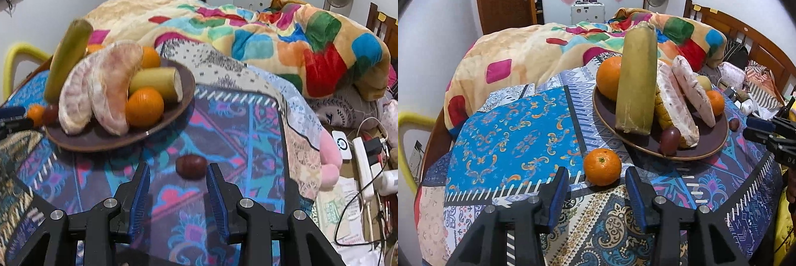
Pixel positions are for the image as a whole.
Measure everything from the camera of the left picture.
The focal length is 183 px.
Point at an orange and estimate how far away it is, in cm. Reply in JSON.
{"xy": [145, 106], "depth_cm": 15.4}
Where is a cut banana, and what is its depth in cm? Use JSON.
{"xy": [158, 82], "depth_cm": 17.3}
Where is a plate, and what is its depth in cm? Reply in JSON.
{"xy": [182, 94], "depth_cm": 19.5}
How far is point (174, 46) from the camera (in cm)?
38.7
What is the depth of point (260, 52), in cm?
41.9
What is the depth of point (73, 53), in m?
0.180
